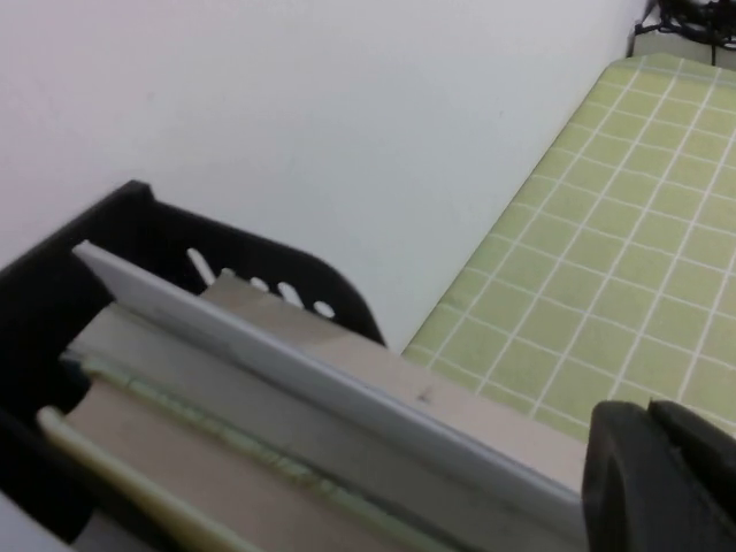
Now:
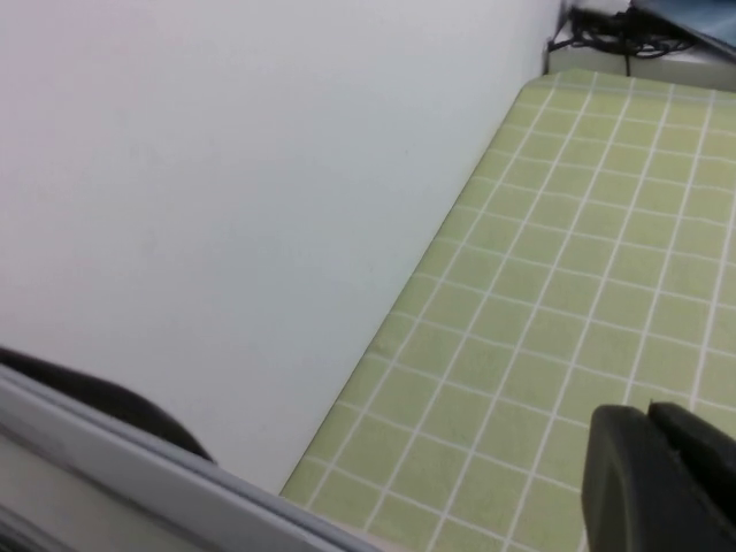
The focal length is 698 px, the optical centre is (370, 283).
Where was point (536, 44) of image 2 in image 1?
[623, 27]
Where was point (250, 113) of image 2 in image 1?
[385, 52]
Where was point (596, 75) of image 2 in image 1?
[681, 61]
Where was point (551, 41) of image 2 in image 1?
[639, 25]
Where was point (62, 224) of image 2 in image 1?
[234, 131]
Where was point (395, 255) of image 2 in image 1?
[476, 213]
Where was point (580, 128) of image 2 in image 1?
[662, 111]
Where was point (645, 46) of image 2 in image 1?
[733, 38]
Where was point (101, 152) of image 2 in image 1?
[271, 69]
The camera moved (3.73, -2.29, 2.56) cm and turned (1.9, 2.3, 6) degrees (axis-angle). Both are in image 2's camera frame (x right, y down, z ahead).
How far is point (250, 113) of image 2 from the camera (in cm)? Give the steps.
Same point in image 1: (385, 52)
Lens distortion: small
With the camera's turn undone = (385, 52) rotated by (-1.9, -2.3, -6) degrees = (334, 78)
Parallax in x = 334 - 250 = 84 px
Pixels from centre = 334 - 370 = -36 px
Depth = (focal length · move right - pixels from centre · move ahead) / parallax = (698 · 3.73 - (-36) · 2.56) / 84 = (2603.54 - (-92.16)) / 84 = 2695.7 / 84 = 32.1 cm
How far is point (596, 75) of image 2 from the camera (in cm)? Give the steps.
Same point in image 1: (681, 61)
Lens distortion: small
With the camera's turn undone = (681, 61) rotated by (-1.9, -2.3, -6) degrees = (622, 61)
Parallax in x = 622 - 596 = 26 px
Pixels from centre = 622 - 370 = 252 px
Depth = (focal length · move right - pixels from centre · move ahead) / parallax = (698 · 3.73 - 252 · 2.56) / 26 = (2603.54 - 645.12) / 26 = 1958.42 / 26 = 75.3 cm
